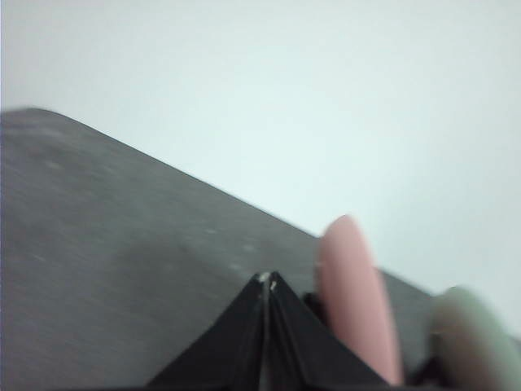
Q1. The green plate seen at 476,343 would fall on which page of a book spread, right or left, if the image is printed as-is?
A1. right

Q2. If only the left half of the picture were kept, would the part of the pink plate seen at 354,297 be cropped out?
A2. yes

